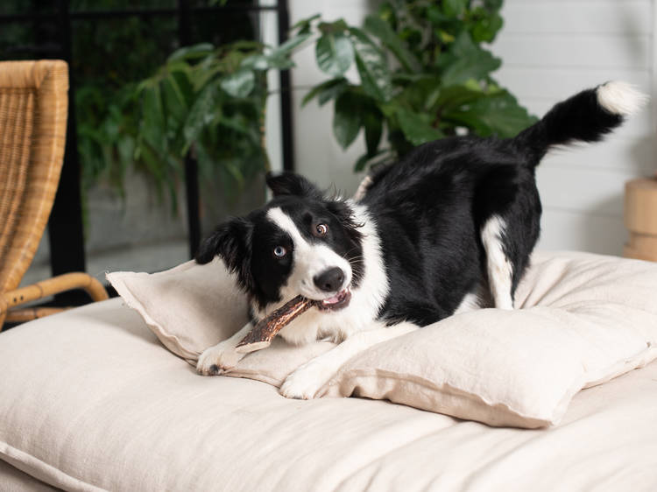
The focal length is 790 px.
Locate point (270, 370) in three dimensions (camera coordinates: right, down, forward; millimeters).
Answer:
(-126, 269, 1694)

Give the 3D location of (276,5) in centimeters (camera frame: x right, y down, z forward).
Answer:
(-27, -122, 399)

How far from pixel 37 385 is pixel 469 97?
2.20m

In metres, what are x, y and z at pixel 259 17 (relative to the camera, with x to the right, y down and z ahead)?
(-0.35, -1.15, 3.95)

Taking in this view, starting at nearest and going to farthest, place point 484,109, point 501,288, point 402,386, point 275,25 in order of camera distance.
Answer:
point 402,386
point 501,288
point 484,109
point 275,25

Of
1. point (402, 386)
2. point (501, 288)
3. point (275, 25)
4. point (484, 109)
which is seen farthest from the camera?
point (275, 25)

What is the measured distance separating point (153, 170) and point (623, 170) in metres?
2.18

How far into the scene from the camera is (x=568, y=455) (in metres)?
1.26

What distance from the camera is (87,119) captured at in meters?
3.46

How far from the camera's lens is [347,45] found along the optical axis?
309 centimetres

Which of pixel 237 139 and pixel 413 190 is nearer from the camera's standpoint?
pixel 413 190

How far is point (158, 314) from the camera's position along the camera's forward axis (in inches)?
72.4

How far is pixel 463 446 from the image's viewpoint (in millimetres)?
1309

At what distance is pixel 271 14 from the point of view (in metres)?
3.99

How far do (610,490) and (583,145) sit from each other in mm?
1313

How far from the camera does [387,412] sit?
4.85 ft

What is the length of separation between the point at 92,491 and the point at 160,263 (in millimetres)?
2488

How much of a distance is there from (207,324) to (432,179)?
2.32 ft

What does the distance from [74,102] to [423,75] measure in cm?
149

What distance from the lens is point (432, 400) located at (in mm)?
1469

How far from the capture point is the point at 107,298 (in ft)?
8.09

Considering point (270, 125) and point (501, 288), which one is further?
point (270, 125)

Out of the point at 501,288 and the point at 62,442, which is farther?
the point at 501,288
